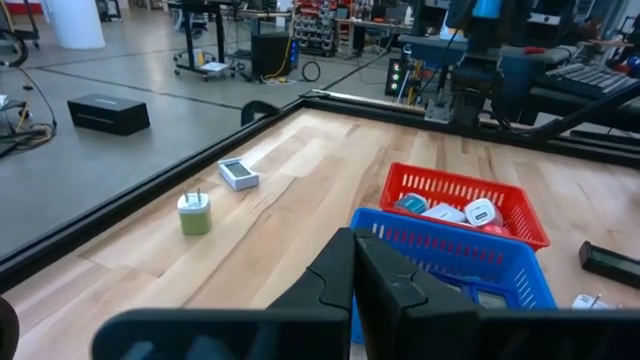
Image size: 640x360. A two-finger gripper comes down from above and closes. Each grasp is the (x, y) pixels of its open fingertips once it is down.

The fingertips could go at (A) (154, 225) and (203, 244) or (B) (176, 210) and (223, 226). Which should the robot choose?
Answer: B

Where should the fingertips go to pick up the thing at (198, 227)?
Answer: [[171, 223], [221, 218]]

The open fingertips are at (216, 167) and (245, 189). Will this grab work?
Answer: Yes

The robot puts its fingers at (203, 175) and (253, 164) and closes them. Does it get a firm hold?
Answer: Yes

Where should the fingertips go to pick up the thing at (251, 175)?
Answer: [[214, 180], [252, 167]]

